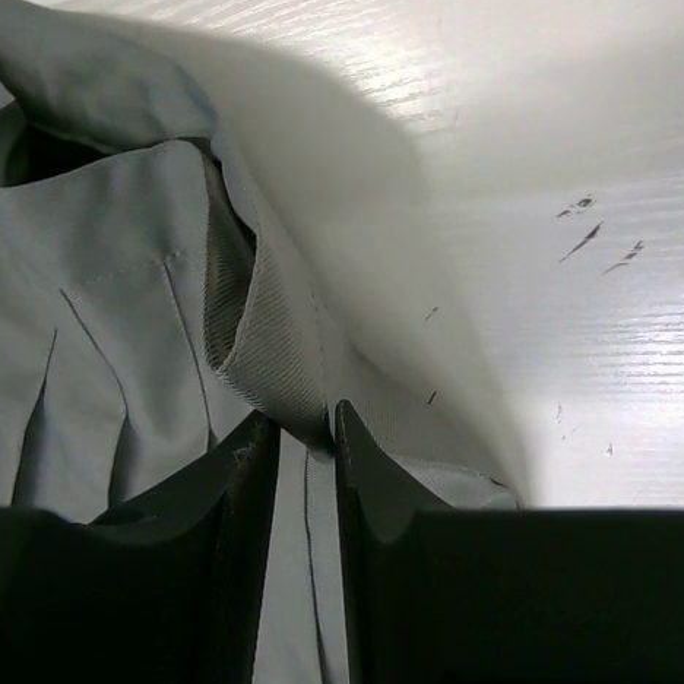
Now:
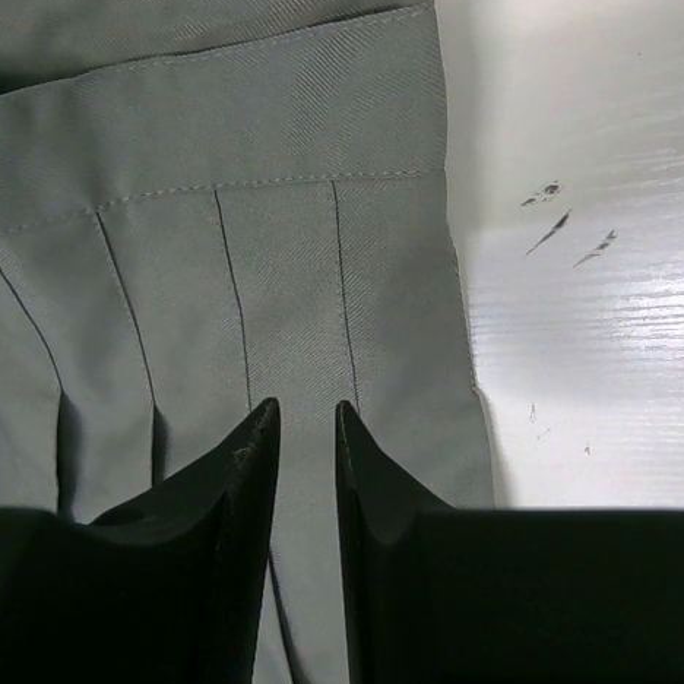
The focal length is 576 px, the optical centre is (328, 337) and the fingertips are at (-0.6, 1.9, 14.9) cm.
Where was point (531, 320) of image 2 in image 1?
[561, 324]
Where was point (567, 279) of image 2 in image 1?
[596, 286]
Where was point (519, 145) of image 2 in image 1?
[557, 161]
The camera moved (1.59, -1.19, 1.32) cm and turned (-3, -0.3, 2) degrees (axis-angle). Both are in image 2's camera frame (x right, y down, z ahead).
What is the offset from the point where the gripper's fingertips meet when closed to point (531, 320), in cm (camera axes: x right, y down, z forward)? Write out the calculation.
In image 1: (561, 324)
Lens distortion: small
Without the rotation = (561, 324) rotated by (3, 0.3, -2) degrees = (564, 285)
Shift in y = 285 − 320 = -35 px
Pixels from centre = 285 − 337 = -52 px
Depth = (focal length × move down − pixels from centre × move ahead) / shift = (576 × (-1.19) − (-52) × 1.32) / (-35) = (-685.44 − (-68.64)) / (-35) = -616.8 / (-35) = 17.6 cm
Right of the camera = (x − centre x) × depth / focal length = (531 − 328) × 17.6 / 576 = 6.2 cm
Down from the camera = (y − centre y) × depth / focal length = (320 − 337) × 17.6 / 576 = -0.5 cm
From the fingertips = (right, down, depth) − fingertips = (6.2, -0.5, 17.6) − (-0.6, 1.9, 14.9) = (6.8, -2.4, 2.7) cm
Between the fingers? no
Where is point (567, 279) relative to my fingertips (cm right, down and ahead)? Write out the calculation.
In image 1: (596, 286)
Lens distortion: small
Without the rotation = (596, 286) rotated by (3, 0.3, -2) degrees = (599, 246)
Shift in y = 246 − 279 = -33 px
Pixels from centre = 246 − 337 = -91 px
Depth = (focal length × move down − pixels from centre × move ahead) / shift = (576 × (-1.19) − (-91) × 1.32) / (-33) = (-685.44 − (-120.12)) / (-33) = -565.32 / (-33) = 17.1 cm
Right of the camera = (x − centre x) × depth / focal length = (567 − 328) × 17.1 / 576 = 7.1 cm
Down from the camera = (y − centre y) × depth / focal length = (279 − 337) × 17.1 / 576 = -1.7 cm
From the fingertips = (right, down, depth) − fingertips = (7.1, -1.7, 17.1) − (-0.6, 1.9, 14.9) = (7.7, -3.6, 2.2) cm
Between the fingers? no
